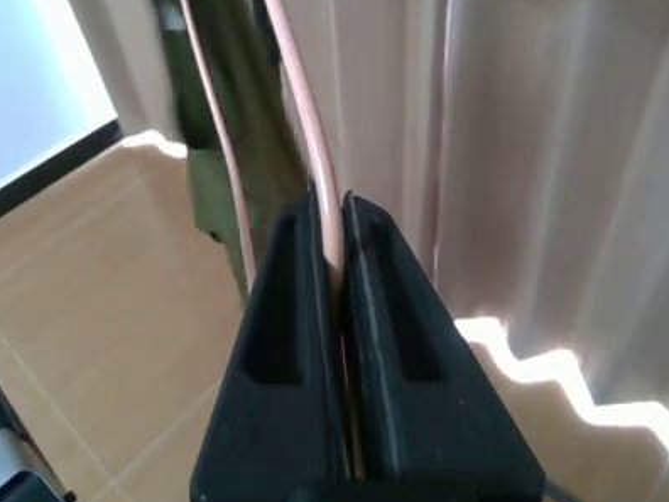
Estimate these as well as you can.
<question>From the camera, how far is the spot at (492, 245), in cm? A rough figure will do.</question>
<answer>105 centimetres, roughly.</answer>
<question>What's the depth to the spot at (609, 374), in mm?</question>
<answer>Somewhere near 1135 millimetres.</answer>
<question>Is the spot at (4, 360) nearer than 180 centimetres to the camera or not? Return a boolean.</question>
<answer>True</answer>
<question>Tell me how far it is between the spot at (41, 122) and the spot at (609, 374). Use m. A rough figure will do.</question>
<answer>Approximately 1.81 metres.</answer>
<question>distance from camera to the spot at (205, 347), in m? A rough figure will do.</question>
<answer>1.36 metres.</answer>
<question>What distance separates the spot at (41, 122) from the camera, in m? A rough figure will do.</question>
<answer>The spot at (41, 122) sits about 1.78 metres away.</answer>
